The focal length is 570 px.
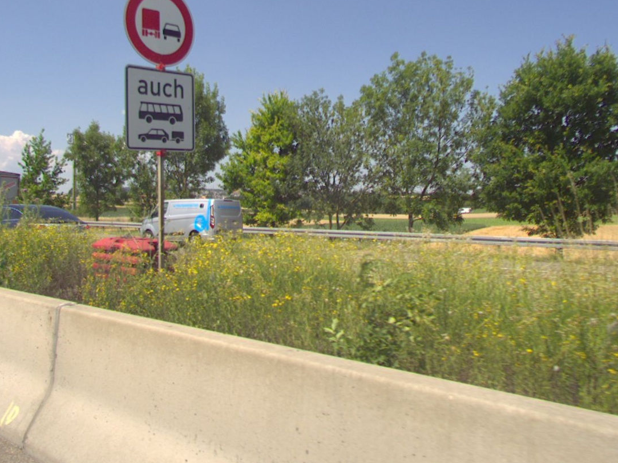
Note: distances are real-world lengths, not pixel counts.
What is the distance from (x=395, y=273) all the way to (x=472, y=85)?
13.5 m

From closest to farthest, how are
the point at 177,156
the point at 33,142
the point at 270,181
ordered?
1. the point at 270,181
2. the point at 177,156
3. the point at 33,142

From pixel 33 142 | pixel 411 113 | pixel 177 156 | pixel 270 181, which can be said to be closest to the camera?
pixel 411 113

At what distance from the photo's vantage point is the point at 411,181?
25.8 meters

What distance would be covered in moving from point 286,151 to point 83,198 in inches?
776

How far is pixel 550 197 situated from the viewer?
2238cm

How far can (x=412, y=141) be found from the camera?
25.9 metres

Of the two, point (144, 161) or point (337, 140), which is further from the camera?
point (144, 161)

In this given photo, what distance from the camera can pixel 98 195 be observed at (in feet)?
145

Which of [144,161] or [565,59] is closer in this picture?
[565,59]

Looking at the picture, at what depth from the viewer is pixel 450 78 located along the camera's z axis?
26.0 meters

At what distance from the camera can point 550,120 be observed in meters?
22.4

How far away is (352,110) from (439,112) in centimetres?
533

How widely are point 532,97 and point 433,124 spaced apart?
4.50 meters

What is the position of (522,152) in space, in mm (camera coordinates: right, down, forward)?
(8478, -3093, 23366)

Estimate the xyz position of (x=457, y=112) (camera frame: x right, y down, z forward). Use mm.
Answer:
(6441, -5067, 25227)

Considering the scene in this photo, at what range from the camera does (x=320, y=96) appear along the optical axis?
30.0 meters

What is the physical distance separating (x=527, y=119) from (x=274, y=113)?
43.7 feet

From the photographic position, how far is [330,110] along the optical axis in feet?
98.4

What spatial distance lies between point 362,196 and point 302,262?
535 inches

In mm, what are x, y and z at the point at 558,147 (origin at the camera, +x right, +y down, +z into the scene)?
(9454, -3146, 22326)

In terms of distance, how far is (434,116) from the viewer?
91.1 ft

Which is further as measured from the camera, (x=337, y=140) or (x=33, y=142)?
(x=33, y=142)
